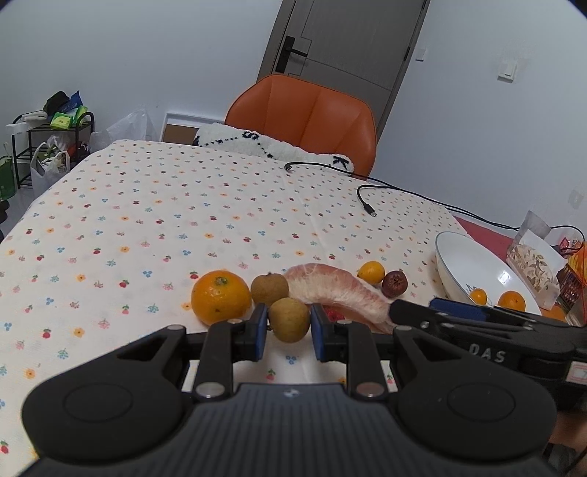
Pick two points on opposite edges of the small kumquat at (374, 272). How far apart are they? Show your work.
Physical span ≈ 2.5 cm
Opposite edges: (361, 265), (383, 278)
Span in pixels = √((383 − 361)² + (278 − 265)²) = 26 px
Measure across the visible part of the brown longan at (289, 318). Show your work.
Physical span ≈ 2.6 cm
Opposite edges: (289, 297), (289, 343)
Span in pixels = 343 − 297 = 46 px
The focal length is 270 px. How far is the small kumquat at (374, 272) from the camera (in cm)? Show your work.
Depth = focal length × physical span / span in pixels = 270 × 2.5 / 26 = 26.0 cm
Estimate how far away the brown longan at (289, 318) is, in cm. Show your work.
Depth = focal length × physical span / span in pixels = 270 × 2.6 / 46 = 15.3 cm
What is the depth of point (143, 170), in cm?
32.0
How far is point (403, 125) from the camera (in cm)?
147.3
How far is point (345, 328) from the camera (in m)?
0.105
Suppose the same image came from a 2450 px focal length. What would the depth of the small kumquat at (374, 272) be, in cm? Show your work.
Depth = focal length × physical span / span in pixels = 2450 × 2.5 / 26 = 235.6 cm
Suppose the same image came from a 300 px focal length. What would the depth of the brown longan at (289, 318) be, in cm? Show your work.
Depth = focal length × physical span / span in pixels = 300 × 2.6 / 46 = 17.0 cm
